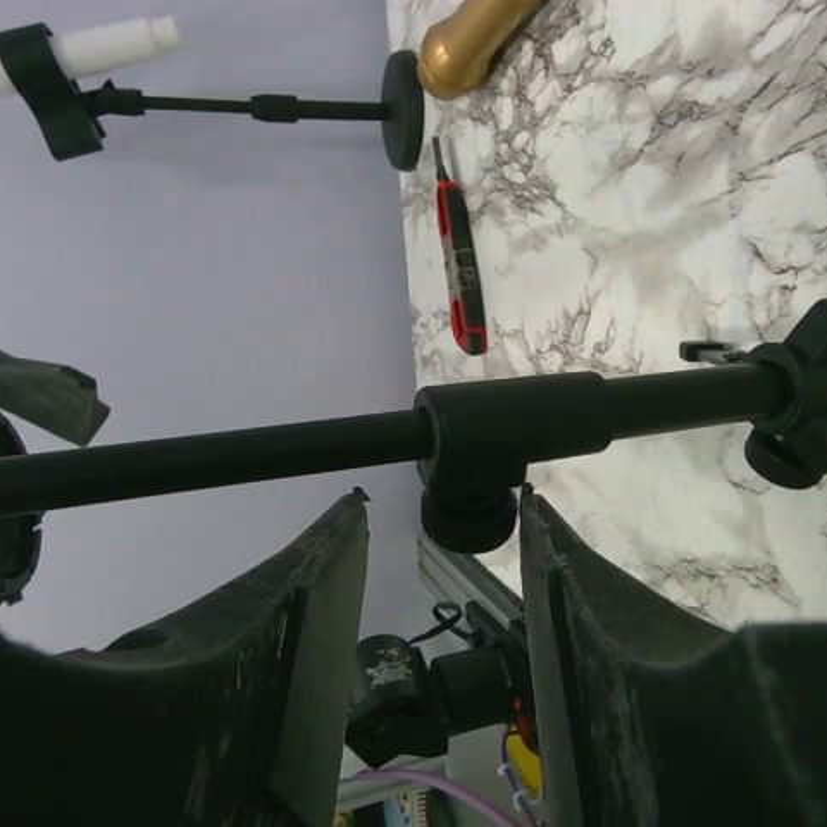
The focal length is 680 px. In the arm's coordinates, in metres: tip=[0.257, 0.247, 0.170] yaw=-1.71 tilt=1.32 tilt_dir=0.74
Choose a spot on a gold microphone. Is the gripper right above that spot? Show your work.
Gold microphone: at (460, 47)
Going straight down, the gripper lands at: (443, 506)
Gap right in the image ≈ -0.310 m (measured parallel to the ground, though from here the point appears right of the landing spot)
Gap up in the image ≈ 0.194 m
Image right, in the arm's axes = (cos(yaw), sin(yaw)) = (cos(-1.71), sin(-1.71)) = (-0.139, -0.990)
Image up, in the arm's axes = (-sin(yaw), cos(yaw)) = (0.990, -0.139)
Move = gap right × image right + gap up × image up = -0.310 × (-0.139, -0.990) + 0.194 × (0.990, -0.139) = (0.235, 0.280) m
Goal = tip + move = (0.257, 0.247) + (0.235, 0.280) = (0.492, 0.527) m
Length of the move = √(0.235² + 0.280²) = 0.366 m
Lined up (within 0.02 m)? 0.366 ≥ 0.02, so no
